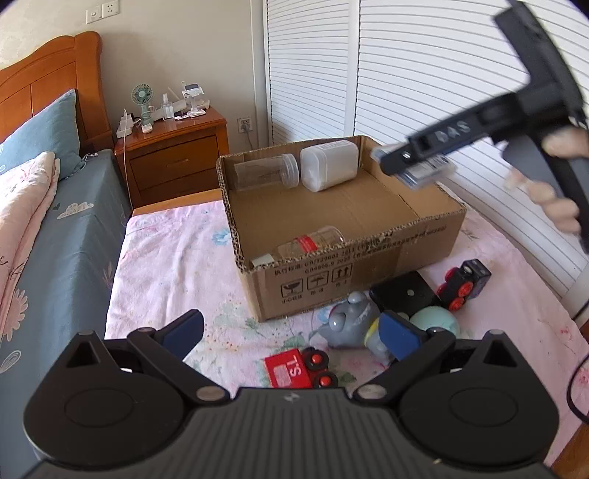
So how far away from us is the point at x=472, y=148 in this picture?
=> Close to 45.6 centimeters.
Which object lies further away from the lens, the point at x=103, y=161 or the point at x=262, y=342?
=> Farther: the point at x=103, y=161
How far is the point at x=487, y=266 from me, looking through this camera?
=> Looks like 29.5 centimeters.
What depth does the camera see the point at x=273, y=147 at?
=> Roughly 40.1 centimeters.
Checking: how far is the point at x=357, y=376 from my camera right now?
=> Depth: 21.5 centimeters.
